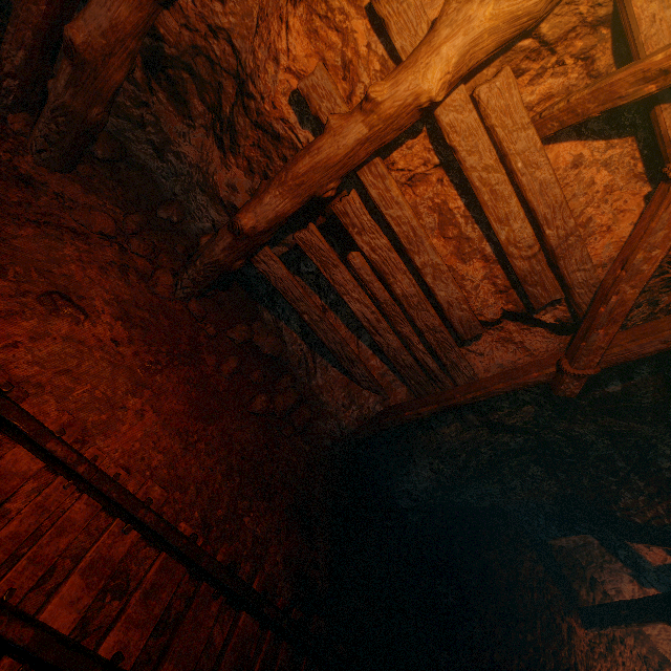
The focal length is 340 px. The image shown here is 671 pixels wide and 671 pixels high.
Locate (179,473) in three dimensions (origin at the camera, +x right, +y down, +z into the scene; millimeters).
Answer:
(-1286, 1139, 2771)

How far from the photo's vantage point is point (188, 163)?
373 cm

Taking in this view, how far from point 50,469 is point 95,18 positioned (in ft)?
9.88

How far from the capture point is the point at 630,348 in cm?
278

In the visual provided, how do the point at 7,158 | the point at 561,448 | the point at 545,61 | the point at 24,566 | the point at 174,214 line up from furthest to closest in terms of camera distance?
1. the point at 561,448
2. the point at 174,214
3. the point at 7,158
4. the point at 545,61
5. the point at 24,566

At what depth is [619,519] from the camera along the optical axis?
4906 mm

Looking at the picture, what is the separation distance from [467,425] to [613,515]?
10.00ft

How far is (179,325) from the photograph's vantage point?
11.0 ft

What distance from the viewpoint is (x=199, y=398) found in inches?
125

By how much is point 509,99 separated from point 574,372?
2159 mm

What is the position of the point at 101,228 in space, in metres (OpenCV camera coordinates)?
(-2.17, -0.99, 3.10)

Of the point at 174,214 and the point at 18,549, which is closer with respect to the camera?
the point at 18,549

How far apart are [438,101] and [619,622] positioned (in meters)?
7.42

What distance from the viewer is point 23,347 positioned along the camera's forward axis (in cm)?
229

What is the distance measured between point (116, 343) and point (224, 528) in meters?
1.82

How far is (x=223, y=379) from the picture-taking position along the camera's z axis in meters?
3.54

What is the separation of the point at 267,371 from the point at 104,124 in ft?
9.24

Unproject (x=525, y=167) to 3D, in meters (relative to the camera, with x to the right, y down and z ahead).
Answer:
(1.40, -1.24, 2.47)

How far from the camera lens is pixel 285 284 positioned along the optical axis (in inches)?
138

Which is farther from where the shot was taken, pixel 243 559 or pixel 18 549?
pixel 243 559

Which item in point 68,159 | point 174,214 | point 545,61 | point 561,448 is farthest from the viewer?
point 561,448

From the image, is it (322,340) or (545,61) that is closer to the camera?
(545,61)

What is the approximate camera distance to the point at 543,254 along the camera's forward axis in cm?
279
